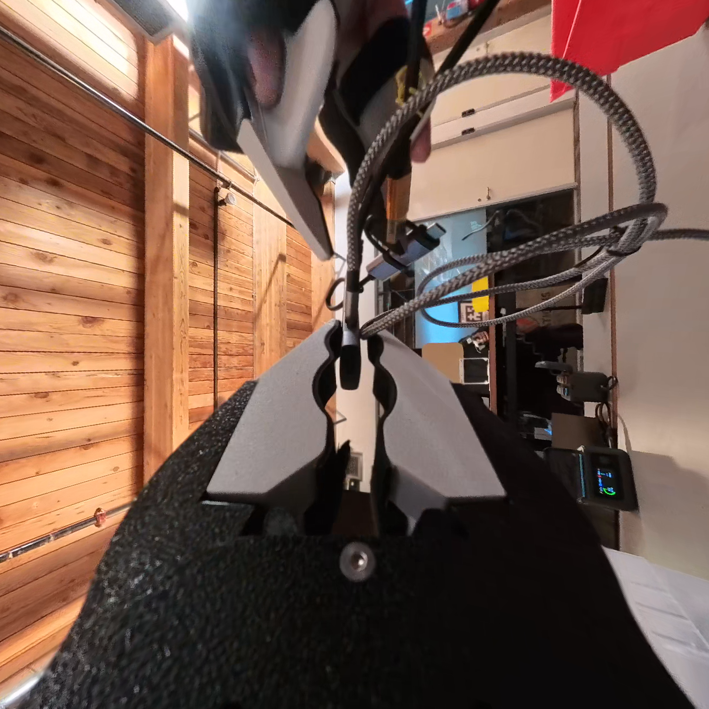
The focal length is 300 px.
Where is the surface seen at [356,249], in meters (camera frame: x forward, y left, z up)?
(0.129, -0.001, 0.045)

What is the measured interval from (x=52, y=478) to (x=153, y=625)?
279.2cm

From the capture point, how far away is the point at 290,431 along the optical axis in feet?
0.255

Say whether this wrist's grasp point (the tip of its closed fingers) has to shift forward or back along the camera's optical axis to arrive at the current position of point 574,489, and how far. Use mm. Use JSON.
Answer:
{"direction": "forward", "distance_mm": 287}

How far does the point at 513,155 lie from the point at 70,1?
4195mm

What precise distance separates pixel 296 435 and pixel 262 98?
0.132 metres

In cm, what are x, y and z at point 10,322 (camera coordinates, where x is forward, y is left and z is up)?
(176.1, 203.4, 18.9)

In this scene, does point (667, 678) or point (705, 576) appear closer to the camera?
point (667, 678)

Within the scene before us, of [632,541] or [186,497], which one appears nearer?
[186,497]

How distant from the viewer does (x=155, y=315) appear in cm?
237.1

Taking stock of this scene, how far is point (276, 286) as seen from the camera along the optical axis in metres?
3.436

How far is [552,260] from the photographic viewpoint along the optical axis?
3.508 meters

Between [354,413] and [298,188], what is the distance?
4.391m

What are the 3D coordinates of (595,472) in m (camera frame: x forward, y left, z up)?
(0.395, -0.321, -0.157)

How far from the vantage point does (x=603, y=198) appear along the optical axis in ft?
1.534

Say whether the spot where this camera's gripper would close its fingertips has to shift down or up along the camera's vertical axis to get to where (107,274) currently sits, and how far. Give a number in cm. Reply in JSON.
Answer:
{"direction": "up", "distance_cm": 57.8}

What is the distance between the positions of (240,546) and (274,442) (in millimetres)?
26

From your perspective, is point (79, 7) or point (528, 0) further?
point (528, 0)

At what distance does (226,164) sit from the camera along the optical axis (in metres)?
3.193

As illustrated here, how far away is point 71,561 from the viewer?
6.568ft

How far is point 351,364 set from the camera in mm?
121

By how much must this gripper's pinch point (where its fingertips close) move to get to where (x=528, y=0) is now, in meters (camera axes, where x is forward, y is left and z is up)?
(2.265, -1.415, 2.864)

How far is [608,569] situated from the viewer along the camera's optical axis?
0.053m

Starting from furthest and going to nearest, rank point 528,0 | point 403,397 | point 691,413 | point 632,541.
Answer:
point 528,0 → point 632,541 → point 691,413 → point 403,397

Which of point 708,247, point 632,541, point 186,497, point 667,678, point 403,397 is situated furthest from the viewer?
point 632,541

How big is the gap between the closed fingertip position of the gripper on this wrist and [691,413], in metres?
0.329

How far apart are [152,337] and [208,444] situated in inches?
110.18
